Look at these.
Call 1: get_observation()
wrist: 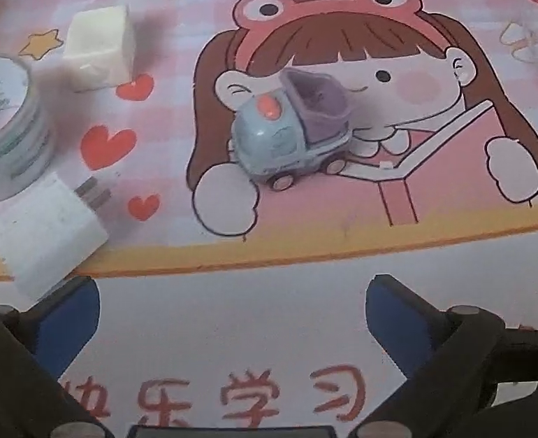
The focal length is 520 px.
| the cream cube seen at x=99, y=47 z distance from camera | 294 millimeters |
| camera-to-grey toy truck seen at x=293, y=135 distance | 245 millimeters |
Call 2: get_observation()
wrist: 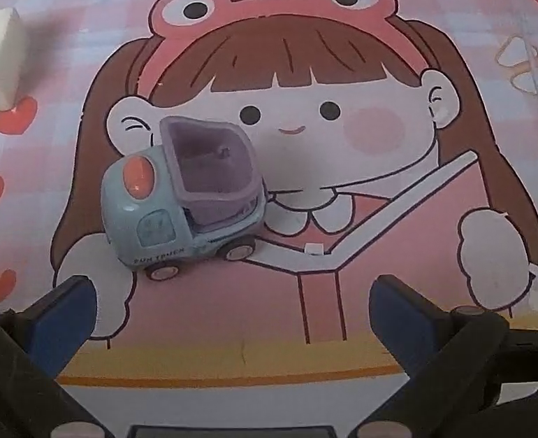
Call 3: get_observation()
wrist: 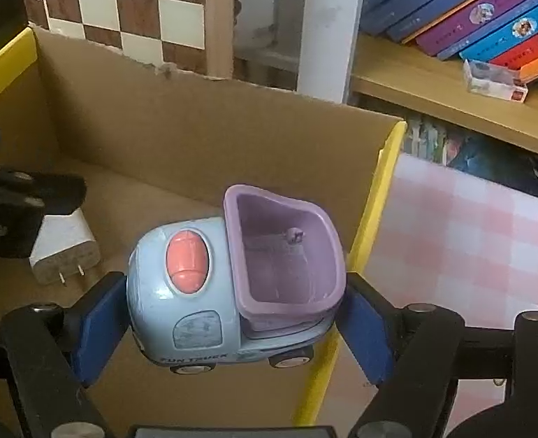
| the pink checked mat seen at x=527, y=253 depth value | 356 millimeters |
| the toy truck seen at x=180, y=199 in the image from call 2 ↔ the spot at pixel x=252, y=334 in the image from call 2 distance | 57 millimeters |
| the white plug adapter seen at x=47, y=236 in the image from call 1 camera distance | 227 millimeters |
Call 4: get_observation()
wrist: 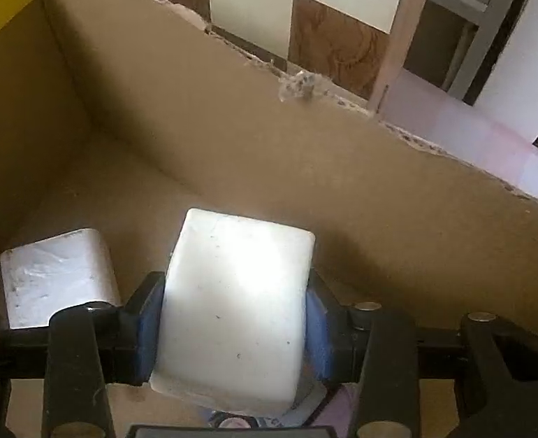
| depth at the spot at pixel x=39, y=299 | 177 millimeters |
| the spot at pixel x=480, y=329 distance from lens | 86 millimeters |
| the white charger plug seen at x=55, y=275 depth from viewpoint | 181 millimeters |
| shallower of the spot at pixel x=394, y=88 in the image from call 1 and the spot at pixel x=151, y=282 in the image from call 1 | the spot at pixel x=151, y=282 in the image from call 1 |
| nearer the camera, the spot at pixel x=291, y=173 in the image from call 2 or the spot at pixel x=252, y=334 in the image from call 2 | the spot at pixel x=252, y=334 in the image from call 2 |
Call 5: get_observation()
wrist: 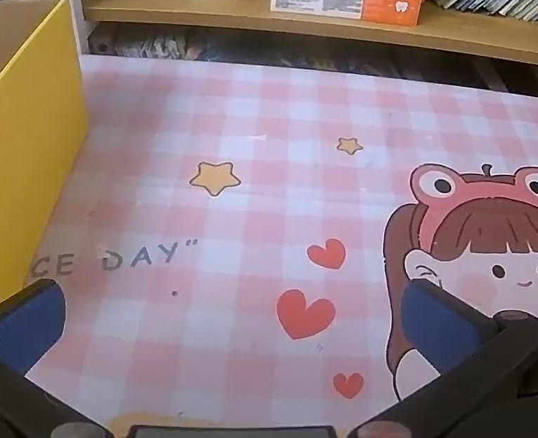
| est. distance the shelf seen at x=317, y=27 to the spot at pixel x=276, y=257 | 250 millimeters |
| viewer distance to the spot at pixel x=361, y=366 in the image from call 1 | 219 millimeters |
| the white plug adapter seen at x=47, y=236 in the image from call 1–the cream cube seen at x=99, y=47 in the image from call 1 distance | 132 millimeters |
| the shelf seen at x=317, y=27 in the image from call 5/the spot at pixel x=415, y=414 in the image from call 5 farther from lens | the shelf seen at x=317, y=27 in the image from call 5 |
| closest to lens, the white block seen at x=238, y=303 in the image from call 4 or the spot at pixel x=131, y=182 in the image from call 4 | the white block seen at x=238, y=303 in the image from call 4 |
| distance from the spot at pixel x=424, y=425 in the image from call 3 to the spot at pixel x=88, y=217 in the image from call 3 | 319 millimeters |
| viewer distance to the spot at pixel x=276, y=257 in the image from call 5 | 329 millimeters |
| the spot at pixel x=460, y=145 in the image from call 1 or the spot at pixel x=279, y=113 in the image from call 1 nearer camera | the spot at pixel x=279, y=113 in the image from call 1 |
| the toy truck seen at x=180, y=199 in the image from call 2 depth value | 168 millimeters |
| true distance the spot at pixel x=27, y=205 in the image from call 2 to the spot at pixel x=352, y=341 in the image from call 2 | 148 millimeters |
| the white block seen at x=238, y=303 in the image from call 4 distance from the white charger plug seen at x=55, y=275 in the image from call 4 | 92 millimeters |
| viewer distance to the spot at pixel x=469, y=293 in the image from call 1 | 234 millimeters |
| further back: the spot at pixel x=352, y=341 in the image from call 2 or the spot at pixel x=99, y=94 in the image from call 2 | the spot at pixel x=99, y=94 in the image from call 2 |
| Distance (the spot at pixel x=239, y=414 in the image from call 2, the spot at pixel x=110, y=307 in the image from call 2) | 64 millimeters |
